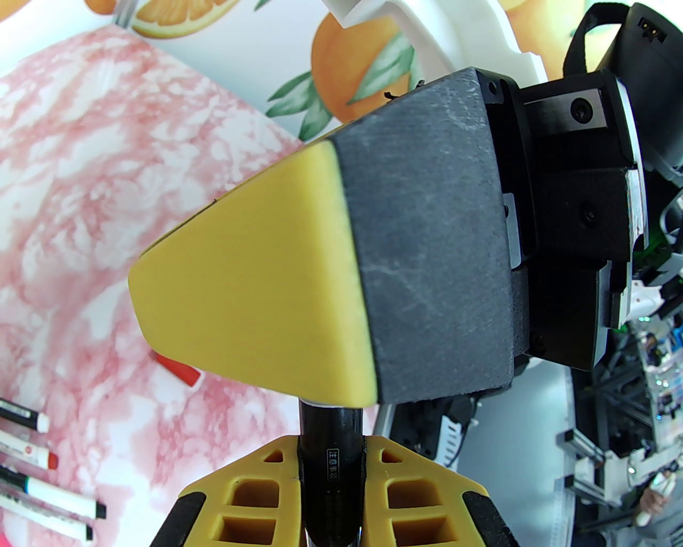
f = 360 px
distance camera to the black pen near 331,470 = 2.8 in
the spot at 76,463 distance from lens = 7.1 in
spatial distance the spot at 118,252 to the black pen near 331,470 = 11.7 in
